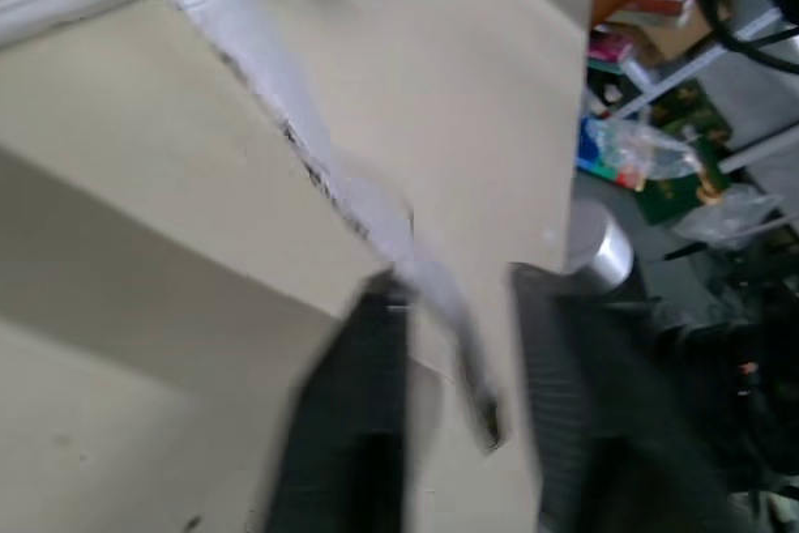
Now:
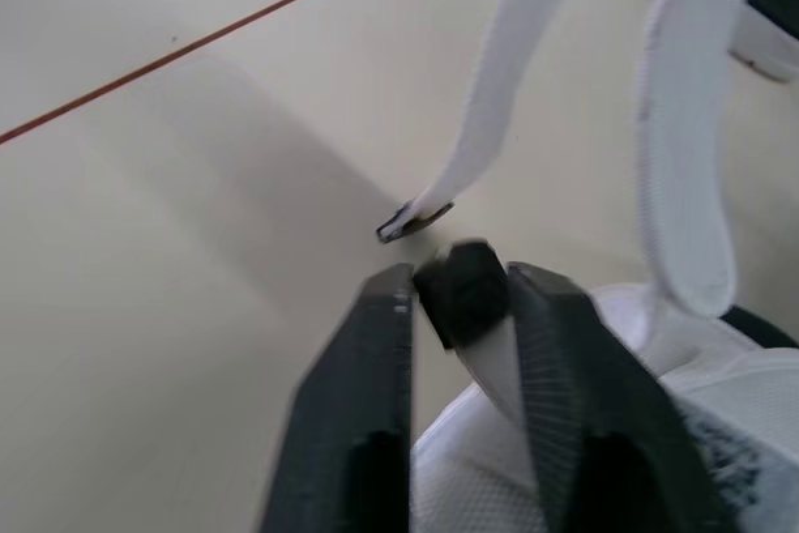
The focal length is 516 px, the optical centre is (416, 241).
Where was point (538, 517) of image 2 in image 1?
on the gripper
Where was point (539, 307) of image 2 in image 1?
on the gripper
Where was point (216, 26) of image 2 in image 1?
out of view
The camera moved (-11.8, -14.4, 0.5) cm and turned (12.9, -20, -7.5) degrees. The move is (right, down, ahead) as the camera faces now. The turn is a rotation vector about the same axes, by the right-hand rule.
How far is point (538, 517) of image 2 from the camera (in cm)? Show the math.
In image 1: it moves with the camera, so can't triangulate
Depth ≈ 7.6 cm
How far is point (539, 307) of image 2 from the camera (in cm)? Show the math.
In image 1: it moves with the camera, so can't triangulate
Depth ≈ 8.2 cm
